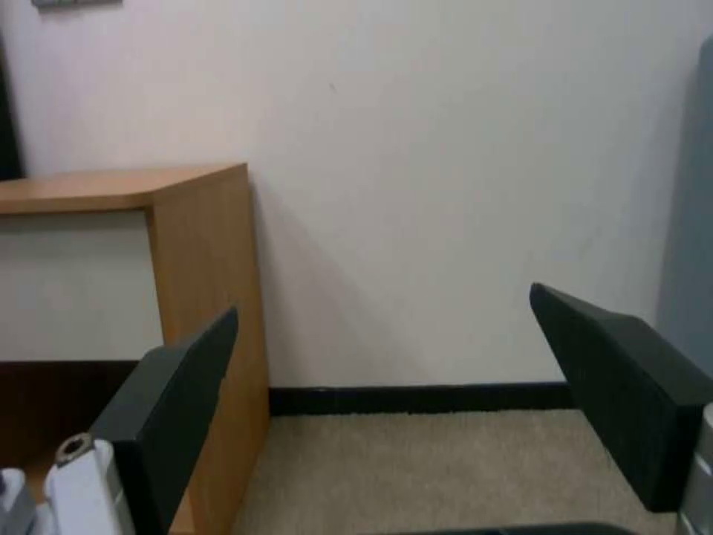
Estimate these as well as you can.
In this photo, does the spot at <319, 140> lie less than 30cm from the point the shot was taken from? No
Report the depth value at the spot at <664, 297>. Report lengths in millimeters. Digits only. 715
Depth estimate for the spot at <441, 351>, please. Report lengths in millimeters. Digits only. 791
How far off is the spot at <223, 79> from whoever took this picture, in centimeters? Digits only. 69.2
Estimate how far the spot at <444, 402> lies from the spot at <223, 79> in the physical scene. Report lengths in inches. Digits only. 27.0
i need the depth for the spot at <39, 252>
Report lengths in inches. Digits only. 17.1
